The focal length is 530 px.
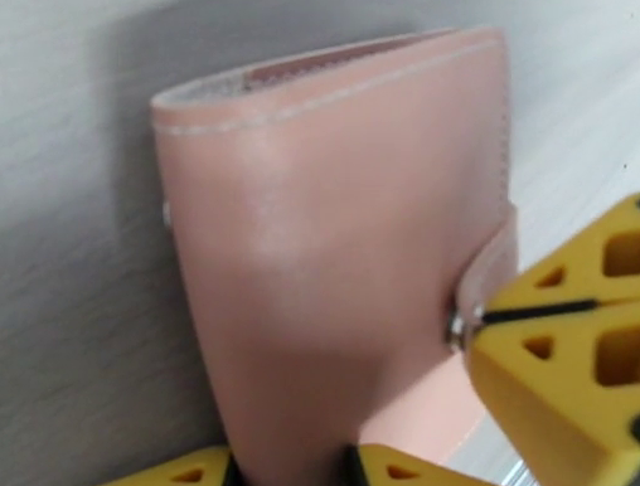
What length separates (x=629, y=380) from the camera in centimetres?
7.2

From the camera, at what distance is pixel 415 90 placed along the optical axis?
75 mm

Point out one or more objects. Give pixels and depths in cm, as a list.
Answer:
- pinkish-brown card holder (335, 223): 7.0 cm

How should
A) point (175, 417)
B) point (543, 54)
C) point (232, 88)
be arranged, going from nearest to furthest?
1. point (232, 88)
2. point (175, 417)
3. point (543, 54)

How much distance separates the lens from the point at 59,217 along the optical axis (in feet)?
0.211

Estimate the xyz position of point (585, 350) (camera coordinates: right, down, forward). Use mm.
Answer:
(39, 16, 68)

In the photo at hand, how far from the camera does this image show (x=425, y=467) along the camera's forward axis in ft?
0.260

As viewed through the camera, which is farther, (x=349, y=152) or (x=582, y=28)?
(x=582, y=28)

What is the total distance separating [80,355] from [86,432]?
0.044ft

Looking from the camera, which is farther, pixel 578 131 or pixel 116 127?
pixel 578 131

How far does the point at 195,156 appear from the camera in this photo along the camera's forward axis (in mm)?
58

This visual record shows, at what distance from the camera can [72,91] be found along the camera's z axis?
0.203ft

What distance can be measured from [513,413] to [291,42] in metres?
0.071

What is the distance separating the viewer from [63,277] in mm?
66

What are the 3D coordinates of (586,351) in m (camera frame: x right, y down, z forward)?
(0.039, 0.016, 0.068)

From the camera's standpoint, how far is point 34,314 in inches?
2.51
